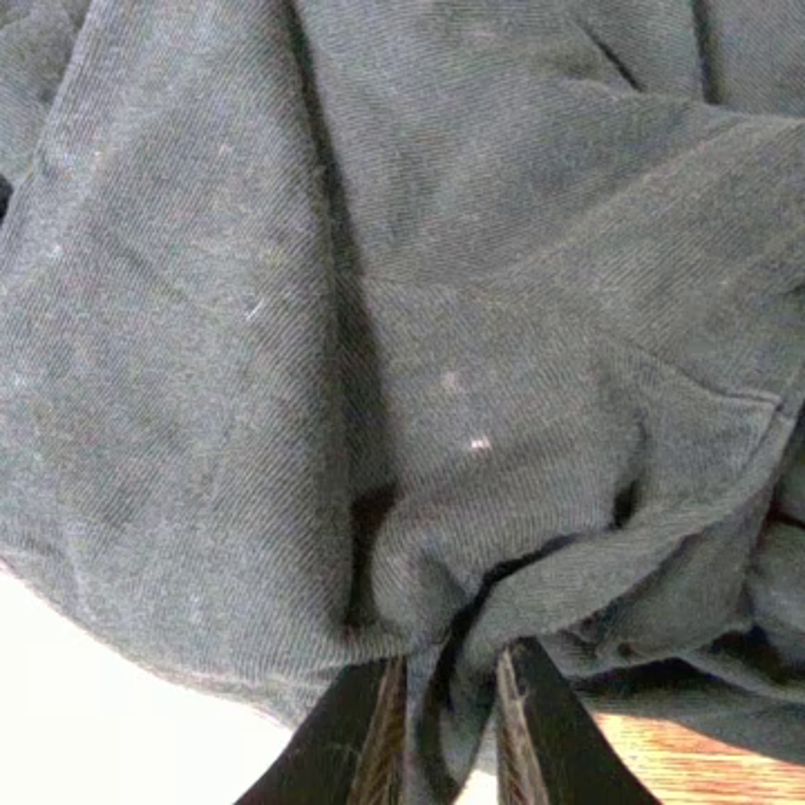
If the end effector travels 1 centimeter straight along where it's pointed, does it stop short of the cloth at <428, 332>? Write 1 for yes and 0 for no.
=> 1
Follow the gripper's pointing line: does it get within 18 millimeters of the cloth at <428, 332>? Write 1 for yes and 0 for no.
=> 0
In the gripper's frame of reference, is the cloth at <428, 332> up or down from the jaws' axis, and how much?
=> up: 38 millimeters
